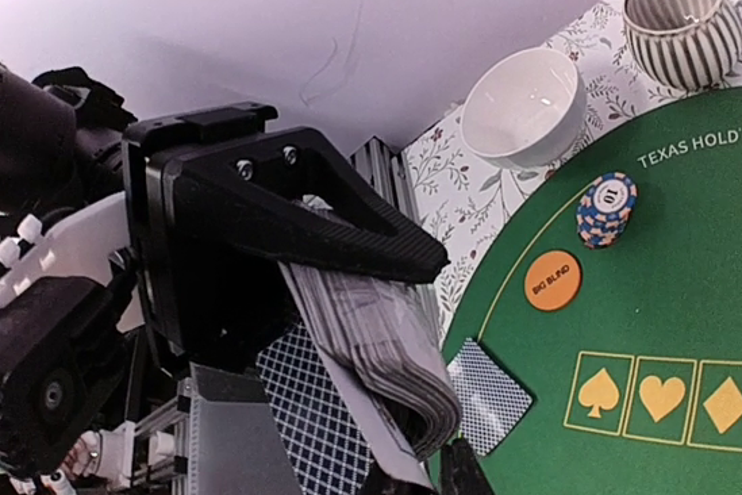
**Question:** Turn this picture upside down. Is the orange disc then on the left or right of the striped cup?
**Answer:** right

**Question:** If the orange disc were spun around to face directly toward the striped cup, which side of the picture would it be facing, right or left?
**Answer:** right

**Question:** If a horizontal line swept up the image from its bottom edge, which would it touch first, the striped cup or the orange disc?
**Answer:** the orange disc

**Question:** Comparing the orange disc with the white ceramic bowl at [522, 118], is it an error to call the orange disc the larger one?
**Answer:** yes

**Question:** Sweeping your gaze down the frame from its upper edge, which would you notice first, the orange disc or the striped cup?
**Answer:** the striped cup

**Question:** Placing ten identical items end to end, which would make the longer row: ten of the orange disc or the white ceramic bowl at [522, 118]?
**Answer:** the white ceramic bowl

